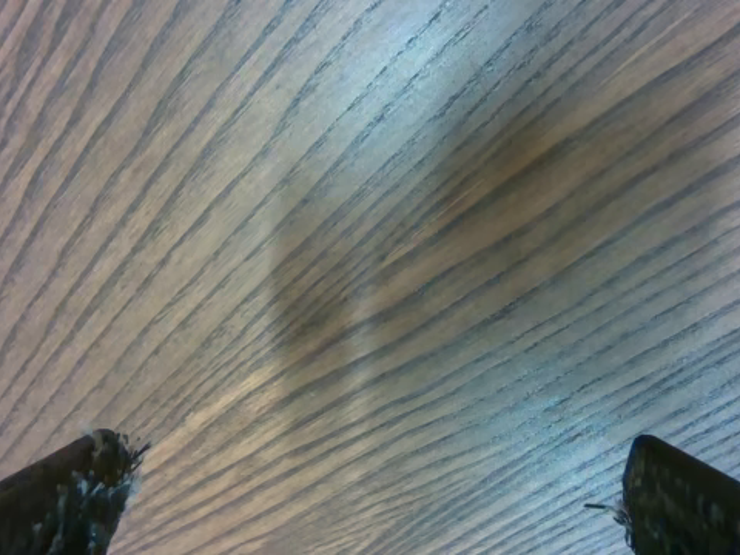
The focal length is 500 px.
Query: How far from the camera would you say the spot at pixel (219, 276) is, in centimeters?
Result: 15.8 cm
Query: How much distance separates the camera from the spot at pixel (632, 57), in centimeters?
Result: 11.3 cm
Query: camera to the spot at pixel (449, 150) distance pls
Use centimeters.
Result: 13.0 cm
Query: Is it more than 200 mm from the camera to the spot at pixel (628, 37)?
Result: No
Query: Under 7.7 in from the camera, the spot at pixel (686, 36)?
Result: Yes
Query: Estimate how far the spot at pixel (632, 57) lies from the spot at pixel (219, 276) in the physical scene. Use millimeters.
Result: 127 mm
